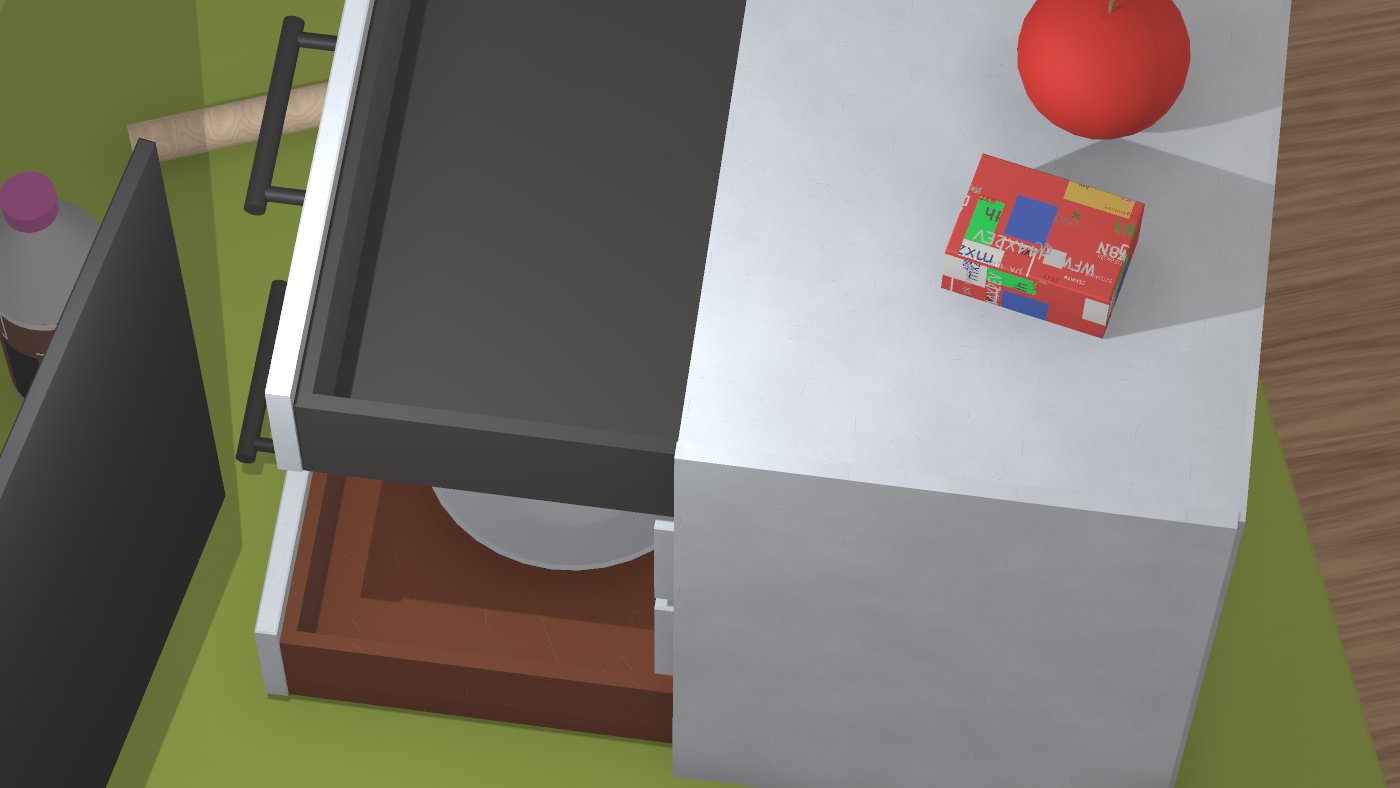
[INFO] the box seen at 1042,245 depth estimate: 2.07 m
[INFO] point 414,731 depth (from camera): 2.41 m
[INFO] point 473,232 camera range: 2.22 m
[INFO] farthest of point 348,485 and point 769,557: point 348,485
